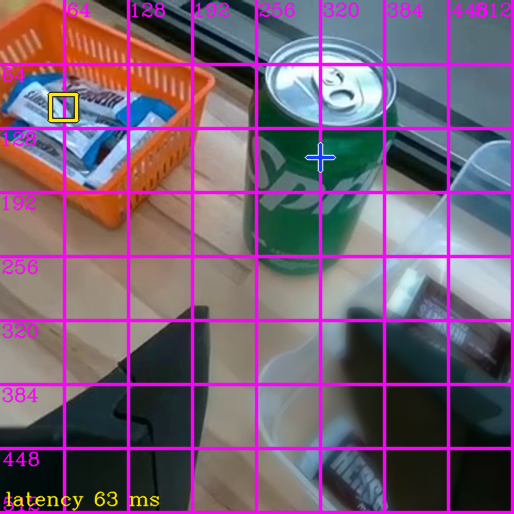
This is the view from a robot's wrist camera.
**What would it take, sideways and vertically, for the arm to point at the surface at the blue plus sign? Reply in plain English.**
Approximately 0.019 metres right and 0.026 metres up.

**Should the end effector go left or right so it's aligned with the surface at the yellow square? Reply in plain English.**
Hmm, left.

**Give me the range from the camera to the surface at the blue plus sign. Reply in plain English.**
0.188 metres from the camera.

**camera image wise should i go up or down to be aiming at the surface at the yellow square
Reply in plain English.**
In the picture, up.

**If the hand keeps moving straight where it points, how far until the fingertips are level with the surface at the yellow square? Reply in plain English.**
0.232 metres in the pointing direction.

